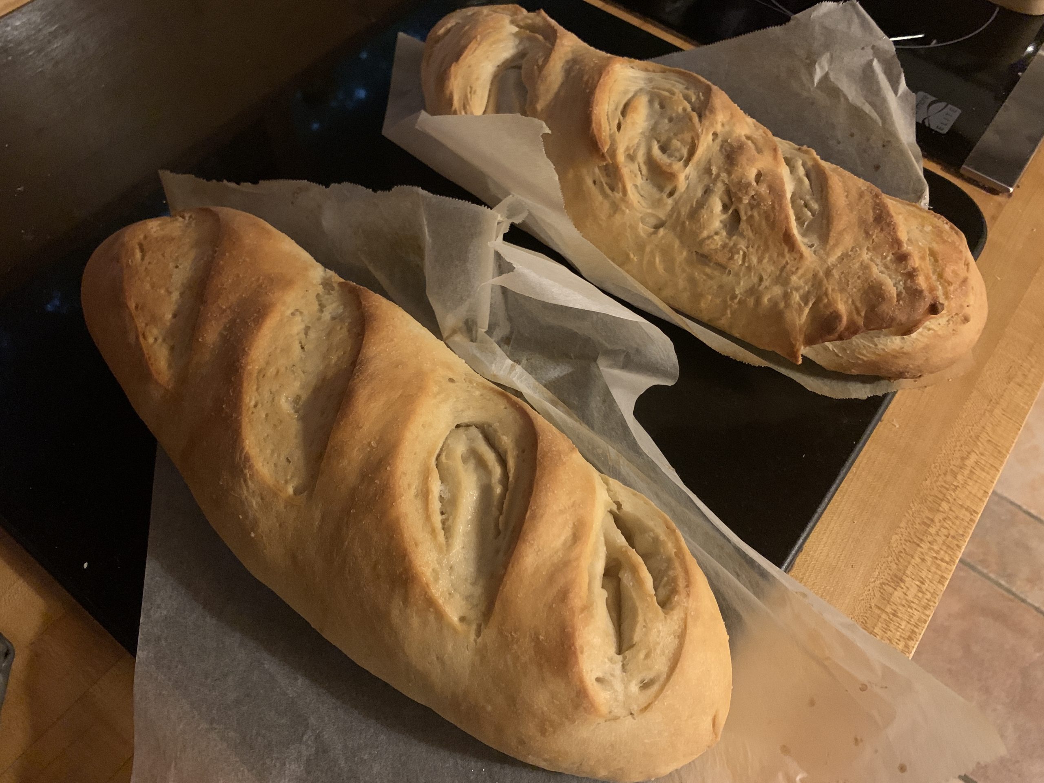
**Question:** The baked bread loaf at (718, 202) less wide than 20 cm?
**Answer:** Yep

